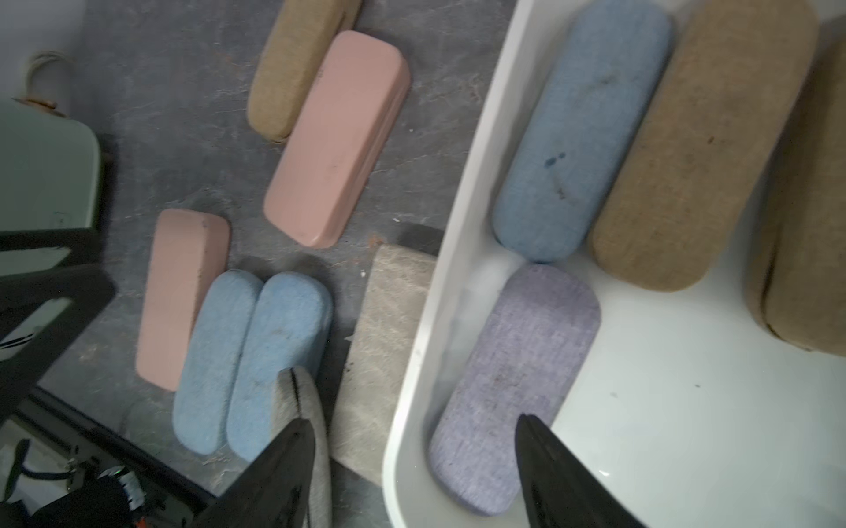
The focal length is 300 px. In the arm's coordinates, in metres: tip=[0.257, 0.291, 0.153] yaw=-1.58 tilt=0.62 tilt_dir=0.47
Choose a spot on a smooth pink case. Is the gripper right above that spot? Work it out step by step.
Smooth pink case: pixel (359, 89)
Spot straight below the gripper: (466, 358)
Offset right in the image ≈ -0.083 m
Offset up in the image ≈ 0.187 m
Image right, in the arm's axes = (cos(yaw), sin(yaw)) = (cos(-1.58), sin(-1.58)) = (-0.009, -1.000)
Image up, in the arm's axes = (-sin(yaw), cos(yaw)) = (1.000, -0.009)
Move = offset right × image right + offset up × image up = -0.083 × (-0.009, -1.000) + 0.187 × (1.000, -0.009) = (0.188, 0.081) m
Goal = tip + move = (0.257, 0.291) + (0.188, 0.081) = (0.445, 0.372) m
Distance to move = √(0.188² + 0.081²) = 0.205 m
Lined up (within 0.02 m)? 0.205 ≥ 0.02, so no
